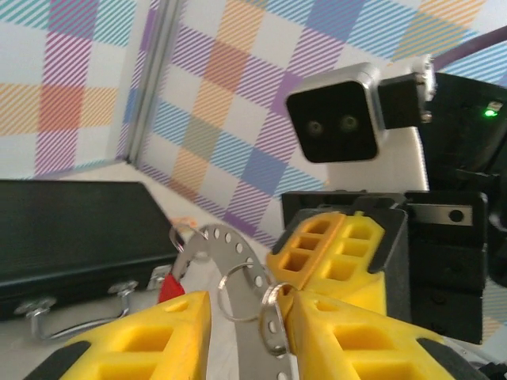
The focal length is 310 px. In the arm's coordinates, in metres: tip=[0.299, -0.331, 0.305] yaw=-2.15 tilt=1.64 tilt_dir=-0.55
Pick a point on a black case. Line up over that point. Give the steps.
Black case: at (76, 237)
Spot straight below the gripper: below the image
Gap right in the image ~ -0.158 m
Gap up in the image ~ 0.268 m
Image right, in the arm's axes = (cos(yaw), sin(yaw)) = (cos(-2.15), sin(-2.15)) = (-0.547, -0.837)
Image up, in the arm's axes = (-sin(yaw), cos(yaw)) = (0.837, -0.547)
Move = gap right * image right + gap up * image up = -0.158 * (-0.547, -0.837) + 0.268 * (0.837, -0.547) = (0.311, -0.014) m
Goal = tip + move = (0.299, -0.331) + (0.311, -0.014) = (0.610, -0.345) m
Distance to move = sqrt(0.311**2 + (-0.014)**2) = 0.311 m
Lined up to begin with (within 0.02 m)? 0.311 >= 0.02, so no
